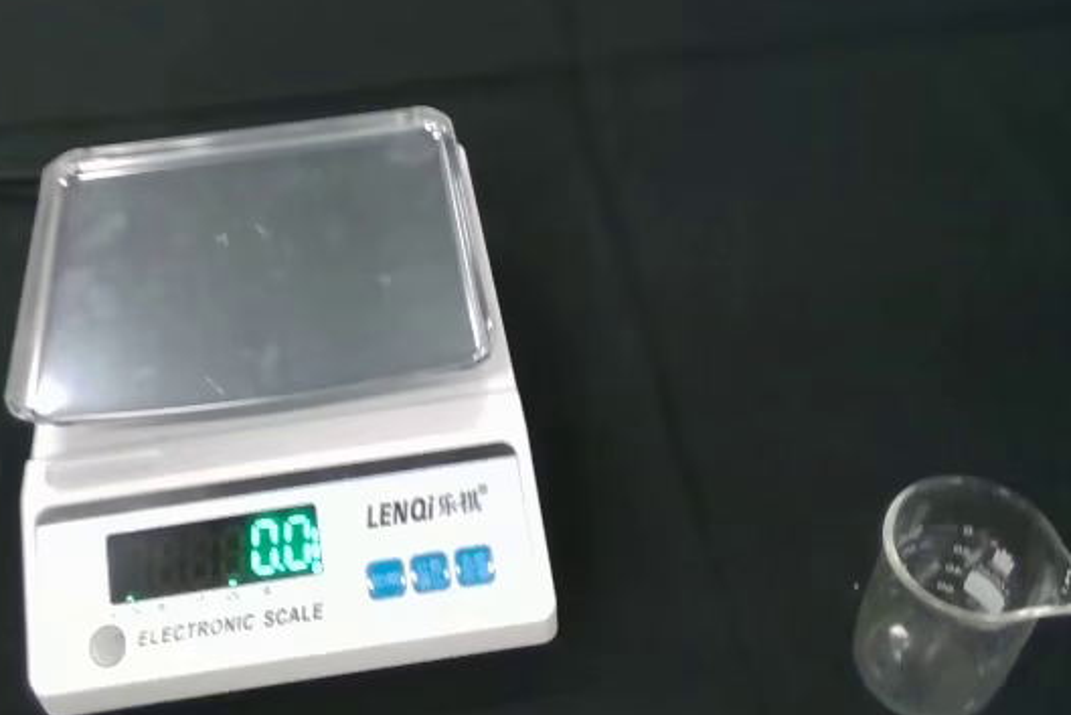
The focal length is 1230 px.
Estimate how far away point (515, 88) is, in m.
0.693
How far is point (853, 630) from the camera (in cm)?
45.2
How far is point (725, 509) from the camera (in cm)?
49.1
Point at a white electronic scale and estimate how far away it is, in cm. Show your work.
Pixel: (282, 481)
Opposite edges: (35, 439), (512, 366)
Size in the image = sqrt((512 - 35)^2 + (439 - 366)^2) = 483 px
Actual size ≈ 18.3 cm
Depth = focal length * actual size / size in the image = 1230 * 18.3 / 483 = 46.6 cm
